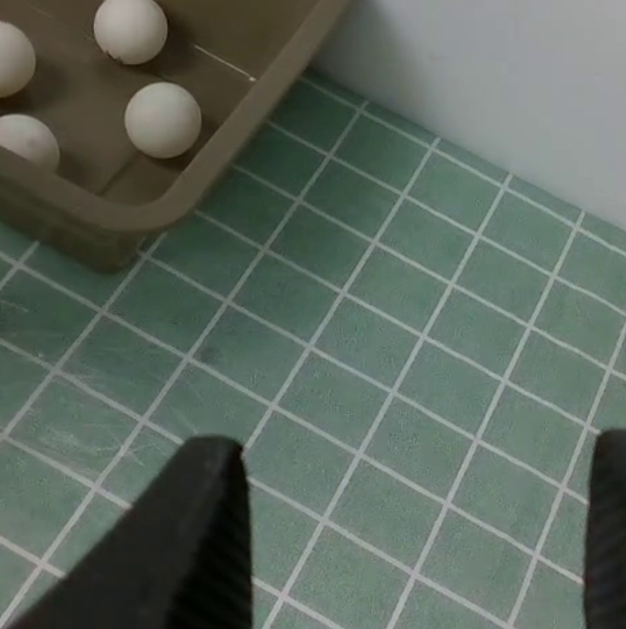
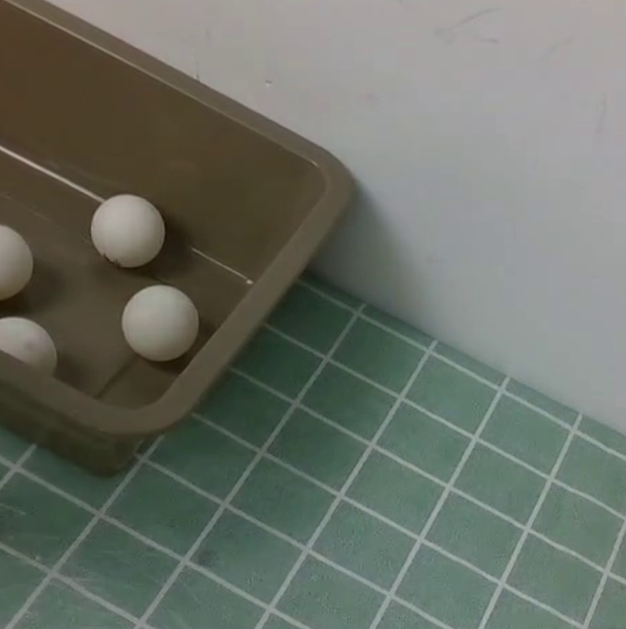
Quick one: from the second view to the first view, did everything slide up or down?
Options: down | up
up
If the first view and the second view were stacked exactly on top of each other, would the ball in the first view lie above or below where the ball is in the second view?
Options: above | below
above
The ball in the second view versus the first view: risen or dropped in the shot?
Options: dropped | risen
dropped
